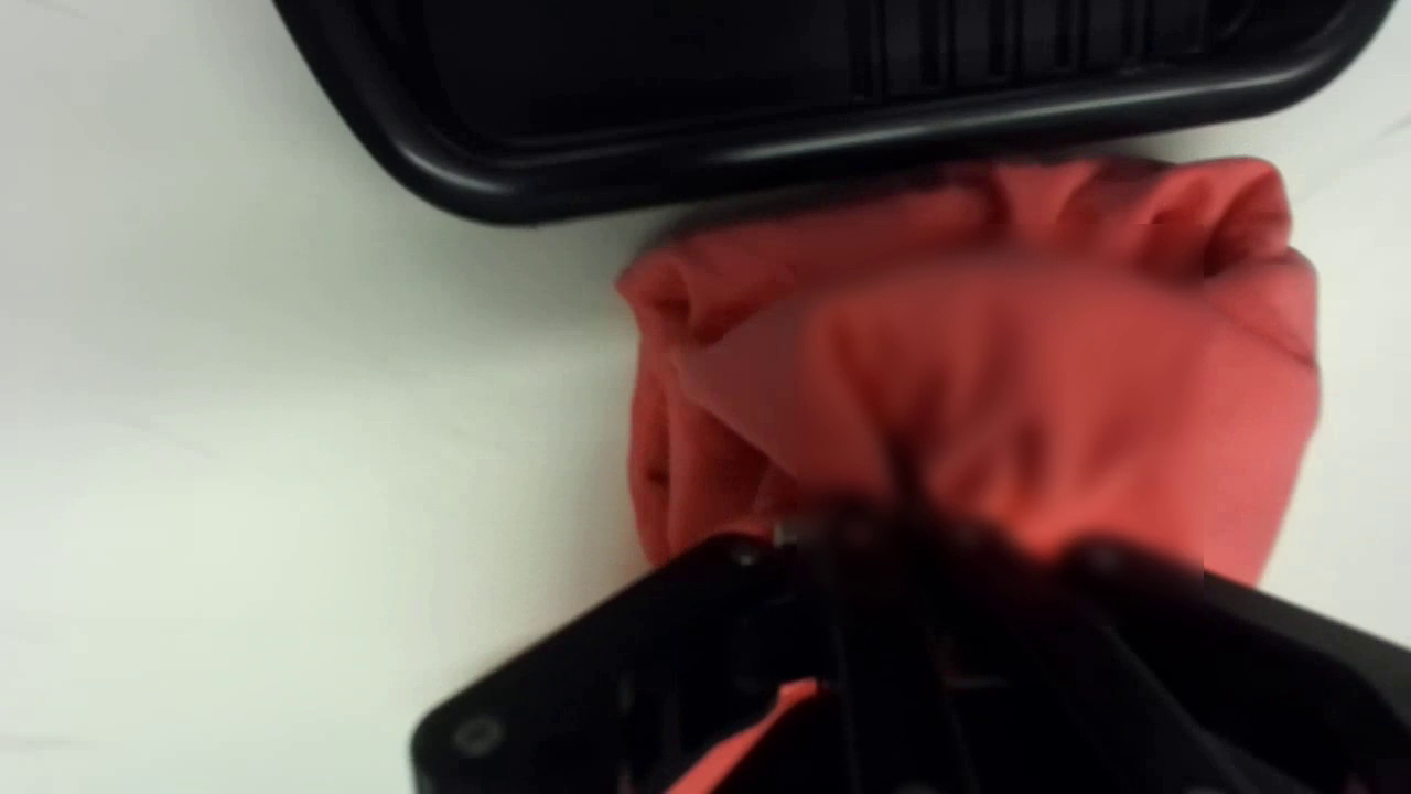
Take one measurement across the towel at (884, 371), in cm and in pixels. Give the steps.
Real span ≈ 14.8 cm
Opposite edges: (636, 371), (1317, 371)
Span in the image = 1317 - 636 = 681 px
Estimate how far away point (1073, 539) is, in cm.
12.4
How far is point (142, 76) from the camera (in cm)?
18.2
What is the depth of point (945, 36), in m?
0.201
